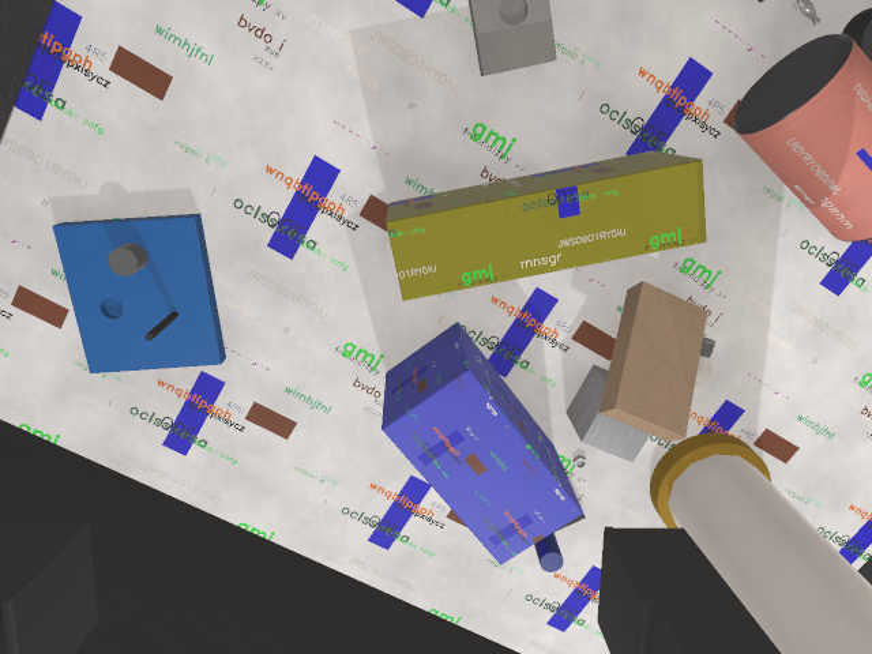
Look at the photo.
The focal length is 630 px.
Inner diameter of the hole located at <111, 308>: 15 millimeters
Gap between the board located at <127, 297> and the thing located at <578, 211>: 127 millimeters
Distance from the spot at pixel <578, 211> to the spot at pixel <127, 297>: 302 millimeters
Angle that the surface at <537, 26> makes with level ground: 0 deg
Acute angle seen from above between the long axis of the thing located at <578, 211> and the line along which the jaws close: 12 deg
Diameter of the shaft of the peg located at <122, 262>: 18 millimeters
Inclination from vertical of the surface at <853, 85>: 75 deg
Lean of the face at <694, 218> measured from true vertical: 90 deg
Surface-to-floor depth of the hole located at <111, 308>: 6 millimeters
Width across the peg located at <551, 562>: 17 millimeters
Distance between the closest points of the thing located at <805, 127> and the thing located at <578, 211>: 43 millimeters
